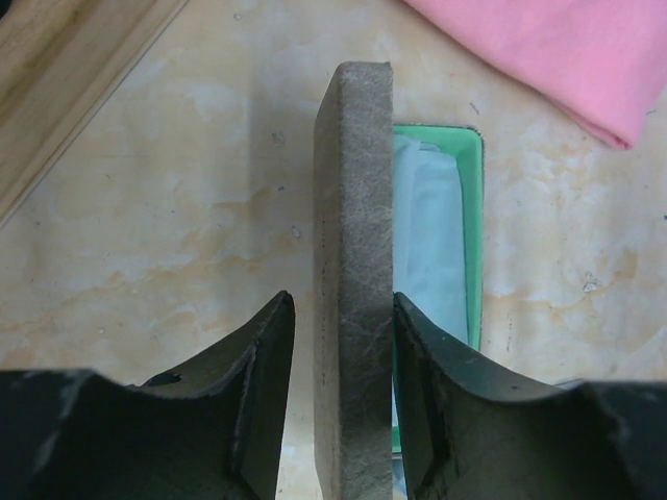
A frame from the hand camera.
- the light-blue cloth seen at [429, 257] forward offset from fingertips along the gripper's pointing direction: 5.1 cm
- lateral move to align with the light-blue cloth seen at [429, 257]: 4.5 cm to the right
